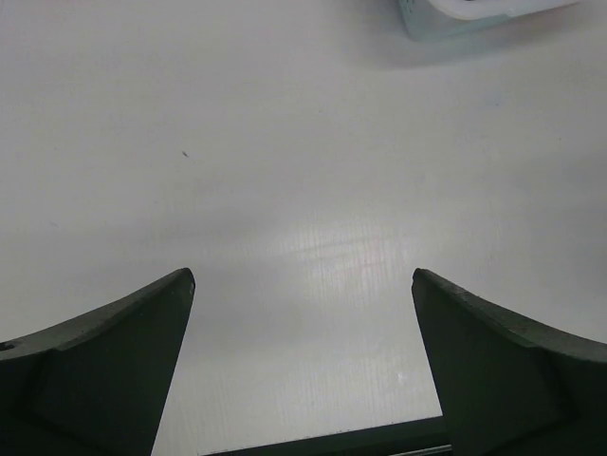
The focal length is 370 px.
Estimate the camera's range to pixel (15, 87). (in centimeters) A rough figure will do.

Roughly 33 centimetres.

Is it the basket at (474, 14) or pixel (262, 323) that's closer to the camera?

The basket at (474, 14).

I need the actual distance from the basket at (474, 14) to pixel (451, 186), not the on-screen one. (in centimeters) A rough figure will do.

Roughly 15 centimetres.

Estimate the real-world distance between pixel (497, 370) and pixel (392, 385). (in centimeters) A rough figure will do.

Roughly 29 centimetres.

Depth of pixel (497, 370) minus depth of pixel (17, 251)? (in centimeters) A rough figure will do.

Roughly -24 centimetres.

